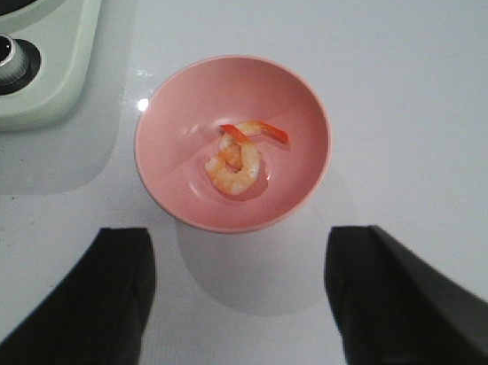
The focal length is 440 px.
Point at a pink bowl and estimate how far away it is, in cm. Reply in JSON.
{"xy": [233, 89], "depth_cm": 34.2}
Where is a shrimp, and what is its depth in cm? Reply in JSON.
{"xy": [231, 182], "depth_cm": 33.0}
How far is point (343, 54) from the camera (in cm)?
39.7
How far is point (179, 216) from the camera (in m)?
0.28
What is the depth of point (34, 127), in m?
0.35
